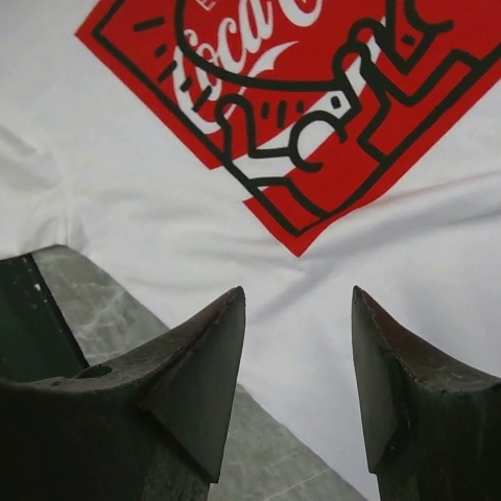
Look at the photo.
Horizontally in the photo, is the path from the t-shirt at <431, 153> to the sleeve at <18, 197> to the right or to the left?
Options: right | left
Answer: left
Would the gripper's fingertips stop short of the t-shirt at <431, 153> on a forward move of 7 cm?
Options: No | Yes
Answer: Yes
